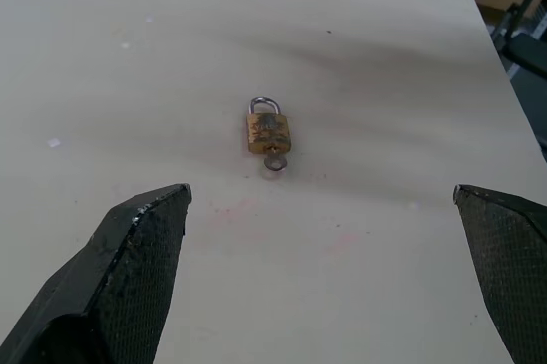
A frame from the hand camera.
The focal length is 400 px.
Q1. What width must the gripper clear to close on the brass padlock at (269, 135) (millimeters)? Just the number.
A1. 21

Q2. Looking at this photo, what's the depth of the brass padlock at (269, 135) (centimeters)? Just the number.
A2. 20.2

